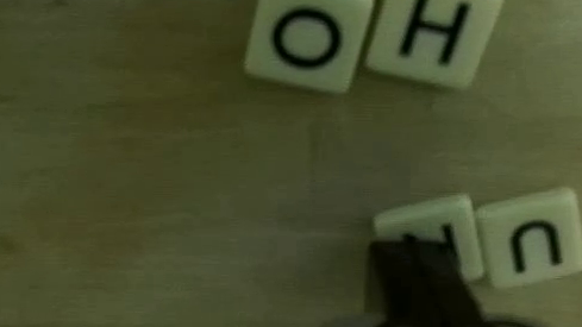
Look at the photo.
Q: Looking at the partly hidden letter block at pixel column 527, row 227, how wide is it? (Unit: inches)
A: Approximately 0.7 in.
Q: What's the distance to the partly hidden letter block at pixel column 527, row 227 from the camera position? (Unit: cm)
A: Approximately 16.8 cm.
